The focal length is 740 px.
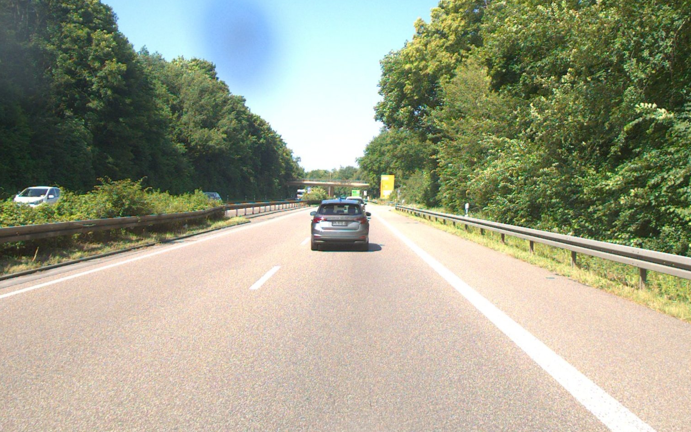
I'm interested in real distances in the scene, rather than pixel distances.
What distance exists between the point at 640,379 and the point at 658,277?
8.28 meters

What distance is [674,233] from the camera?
15.2 metres

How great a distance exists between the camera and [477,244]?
24.5 meters

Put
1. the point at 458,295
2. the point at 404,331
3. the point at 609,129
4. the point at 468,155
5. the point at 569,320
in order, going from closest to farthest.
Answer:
1. the point at 404,331
2. the point at 569,320
3. the point at 458,295
4. the point at 609,129
5. the point at 468,155

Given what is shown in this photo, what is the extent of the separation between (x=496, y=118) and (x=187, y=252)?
1567cm

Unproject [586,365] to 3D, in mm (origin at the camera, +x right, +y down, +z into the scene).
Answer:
(2274, 1344, 6878)

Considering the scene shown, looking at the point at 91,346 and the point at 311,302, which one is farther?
the point at 311,302

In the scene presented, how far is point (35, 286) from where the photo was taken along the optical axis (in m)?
12.6

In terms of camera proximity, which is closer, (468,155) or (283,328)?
(283,328)

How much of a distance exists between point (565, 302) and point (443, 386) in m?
5.42

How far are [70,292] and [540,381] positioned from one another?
27.5ft

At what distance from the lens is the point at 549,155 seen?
2287 cm

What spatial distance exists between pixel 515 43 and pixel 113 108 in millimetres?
56934

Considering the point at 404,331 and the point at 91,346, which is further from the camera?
the point at 404,331

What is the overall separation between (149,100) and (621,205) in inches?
2419

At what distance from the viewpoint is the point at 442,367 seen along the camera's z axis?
22.3ft

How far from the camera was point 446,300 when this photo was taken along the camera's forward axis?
1116 centimetres

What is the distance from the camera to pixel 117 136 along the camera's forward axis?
71.6 m

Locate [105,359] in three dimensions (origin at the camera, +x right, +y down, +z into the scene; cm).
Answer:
(-228, 130, 712)

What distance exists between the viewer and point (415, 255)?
1986 cm

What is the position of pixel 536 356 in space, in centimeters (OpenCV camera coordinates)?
(188, 132, 721)

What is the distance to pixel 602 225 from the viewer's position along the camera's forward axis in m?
19.4

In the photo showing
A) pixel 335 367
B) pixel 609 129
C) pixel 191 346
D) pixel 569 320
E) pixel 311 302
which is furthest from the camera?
pixel 609 129
